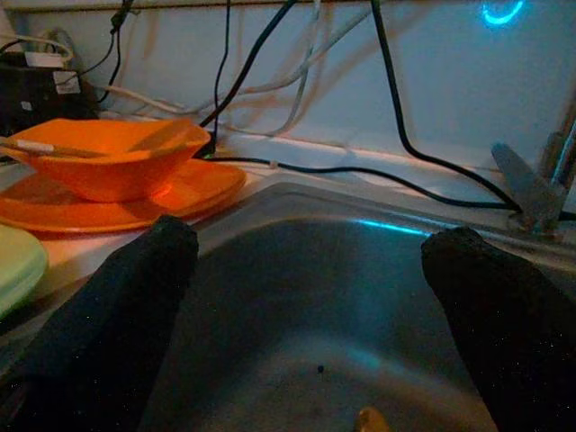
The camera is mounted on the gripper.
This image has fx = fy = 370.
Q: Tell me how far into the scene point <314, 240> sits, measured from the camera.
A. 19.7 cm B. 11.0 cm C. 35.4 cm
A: C. 35.4 cm
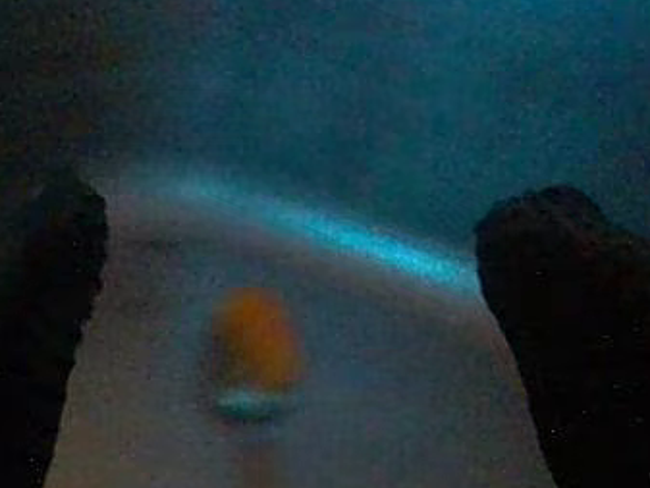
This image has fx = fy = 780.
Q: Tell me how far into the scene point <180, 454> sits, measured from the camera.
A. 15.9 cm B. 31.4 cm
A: B. 31.4 cm
